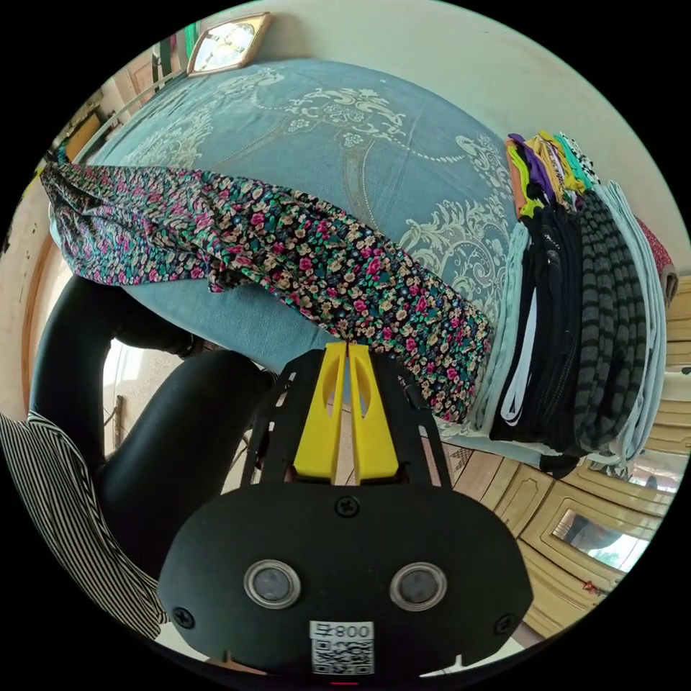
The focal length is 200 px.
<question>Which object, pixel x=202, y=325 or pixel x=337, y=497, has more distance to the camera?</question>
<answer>Pixel x=202, y=325</answer>
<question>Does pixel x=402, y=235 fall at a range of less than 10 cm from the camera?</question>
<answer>No</answer>
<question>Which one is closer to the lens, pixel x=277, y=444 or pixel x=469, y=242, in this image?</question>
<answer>Pixel x=277, y=444</answer>
